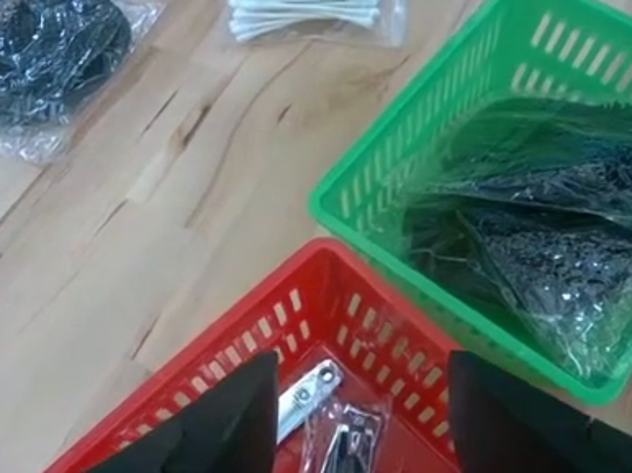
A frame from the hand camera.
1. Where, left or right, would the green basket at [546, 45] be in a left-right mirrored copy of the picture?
left
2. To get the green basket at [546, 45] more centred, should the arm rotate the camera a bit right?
yes
